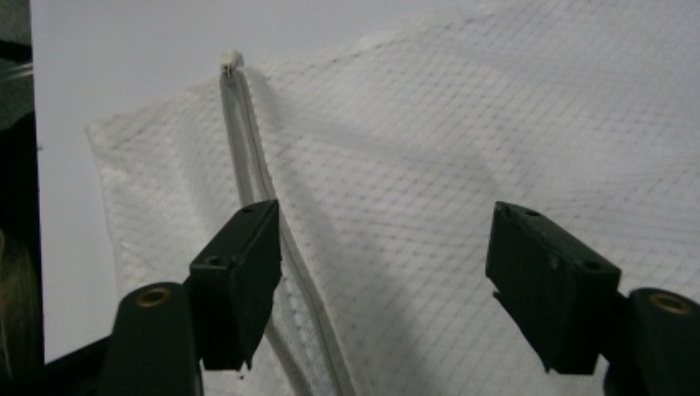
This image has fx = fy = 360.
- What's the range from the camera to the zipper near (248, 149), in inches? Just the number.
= 7.1
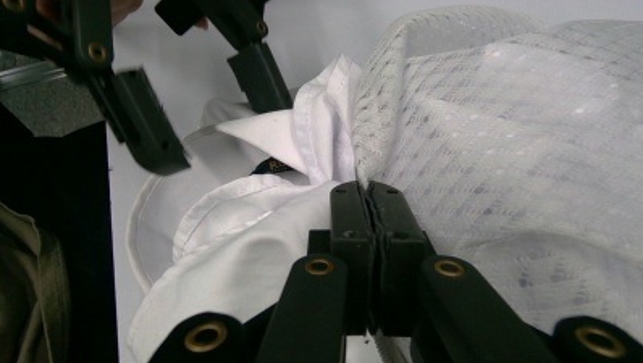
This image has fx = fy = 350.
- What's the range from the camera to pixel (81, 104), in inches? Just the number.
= 44.3
